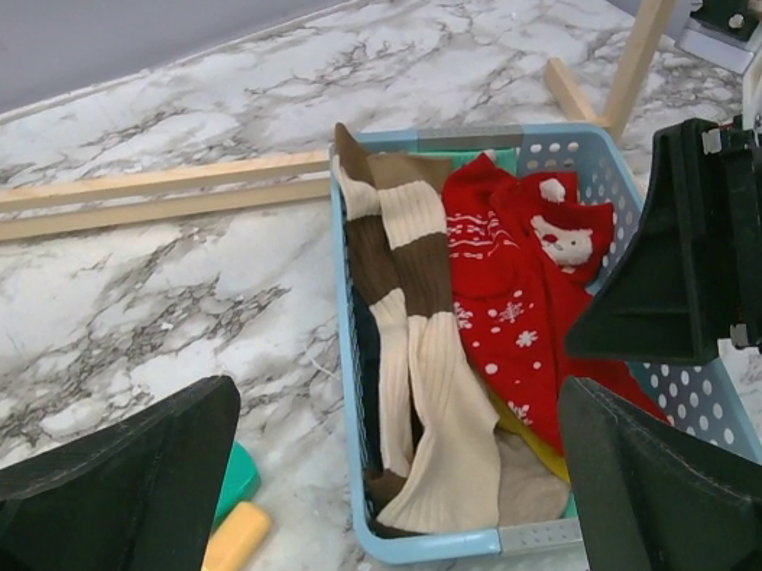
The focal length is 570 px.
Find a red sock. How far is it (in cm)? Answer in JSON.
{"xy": [499, 294], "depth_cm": 36.2}
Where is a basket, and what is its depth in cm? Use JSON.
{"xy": [699, 399], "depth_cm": 33.1}
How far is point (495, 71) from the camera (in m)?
0.612
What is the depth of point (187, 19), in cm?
59.0
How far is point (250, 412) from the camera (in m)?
0.375
